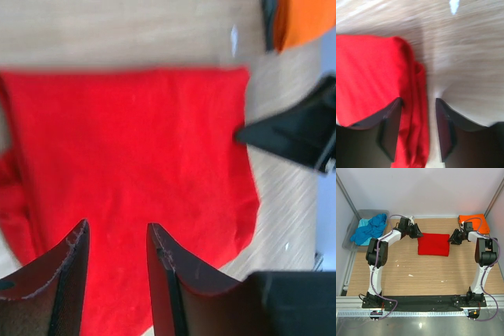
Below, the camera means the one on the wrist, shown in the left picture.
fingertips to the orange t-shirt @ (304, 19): 396mm.
